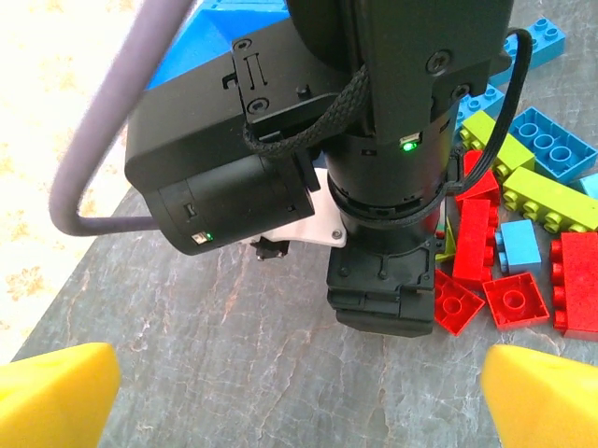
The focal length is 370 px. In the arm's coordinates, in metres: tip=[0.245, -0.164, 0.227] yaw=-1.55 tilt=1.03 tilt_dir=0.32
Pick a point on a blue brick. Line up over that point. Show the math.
Blue brick: pixel (563, 156)
Going straight down, the gripper lands at: (440, 404)
Error right in the picture ≈ 0.124 m
Error up in the picture ≈ 0.164 m
Picture right, in the arm's axes = (cos(yaw), sin(yaw)) = (cos(-1.55), sin(-1.55)) = (0.021, -1.000)
Picture up, in the arm's axes = (-sin(yaw), cos(yaw)) = (1.000, 0.021)
Move = error right × picture right + error up × picture up = 0.124 × (0.021, -1.000) + 0.164 × (1.000, 0.021) = (0.167, -0.121) m
New position = tip + move = (0.245, -0.164) + (0.167, -0.121) = (0.412, -0.285) m
Distance to move = √(0.167² + (-0.121)²) = 0.206 m
Lined up already (within 0.02 m)? 0.206 ≥ 0.02, so no
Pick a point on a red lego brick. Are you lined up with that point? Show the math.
Red lego brick: pixel (516, 301)
Going straight down, the gripper lands at: (440, 404)
Error right in the picture ≈ 0.065 m
Error up in the picture ≈ 0.062 m
Picture right, in the arm's axes = (cos(yaw), sin(yaw)) = (cos(-1.55), sin(-1.55)) = (0.021, -1.000)
Picture up, in the arm's axes = (-sin(yaw), cos(yaw)) = (1.000, 0.021)
Move = error right × picture right + error up × picture up = 0.065 × (0.021, -1.000) + 0.062 × (1.000, 0.021) = (0.063, -0.064) m
New position = tip + move = (0.245, -0.164) + (0.063, -0.064) = (0.308, -0.228) m
Distance to move = √(0.063² + (-0.064)²) = 0.090 m
Lined up (within 0.02 m)? 0.090 ≥ 0.02, so no
